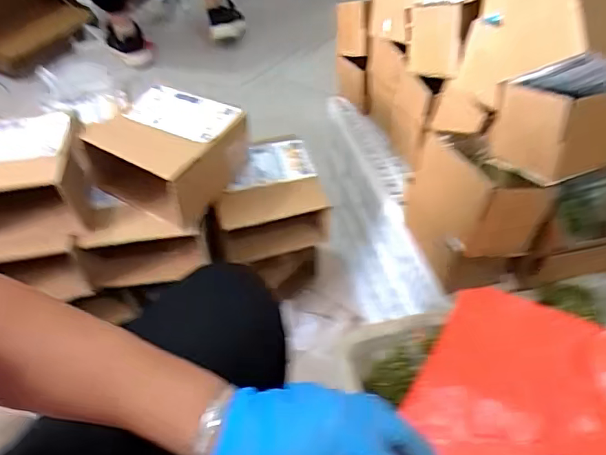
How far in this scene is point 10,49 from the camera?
154.9 cm

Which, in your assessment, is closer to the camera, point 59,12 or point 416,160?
point 416,160

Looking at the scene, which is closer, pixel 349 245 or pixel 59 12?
pixel 349 245

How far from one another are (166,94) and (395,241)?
0.373m

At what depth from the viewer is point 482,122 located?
0.626 metres

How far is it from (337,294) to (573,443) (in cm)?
57.8

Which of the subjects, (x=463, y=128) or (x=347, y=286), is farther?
(x=347, y=286)

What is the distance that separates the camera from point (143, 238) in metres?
0.632

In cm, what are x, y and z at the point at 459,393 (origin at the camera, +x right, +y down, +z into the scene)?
(13.6, 14.4, 45.4)

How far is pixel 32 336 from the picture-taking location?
317mm

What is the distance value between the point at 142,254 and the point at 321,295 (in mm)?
439

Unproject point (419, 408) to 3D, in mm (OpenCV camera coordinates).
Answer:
(99, 154, 443)

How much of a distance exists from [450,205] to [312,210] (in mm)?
189

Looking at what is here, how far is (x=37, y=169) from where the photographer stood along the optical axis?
562 millimetres

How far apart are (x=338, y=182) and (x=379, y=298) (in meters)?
0.222

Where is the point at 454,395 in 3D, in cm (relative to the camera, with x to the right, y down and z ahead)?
(13.1, 14.5, 45.3)

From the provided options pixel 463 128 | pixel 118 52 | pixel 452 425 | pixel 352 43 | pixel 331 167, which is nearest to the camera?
pixel 452 425

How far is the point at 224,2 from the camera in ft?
5.191

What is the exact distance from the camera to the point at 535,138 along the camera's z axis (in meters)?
0.507

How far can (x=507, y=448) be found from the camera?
17.11 inches

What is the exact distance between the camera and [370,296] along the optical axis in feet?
3.047

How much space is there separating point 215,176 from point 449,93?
1.060 ft

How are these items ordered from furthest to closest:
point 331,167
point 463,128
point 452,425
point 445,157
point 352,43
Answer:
point 331,167
point 352,43
point 463,128
point 445,157
point 452,425
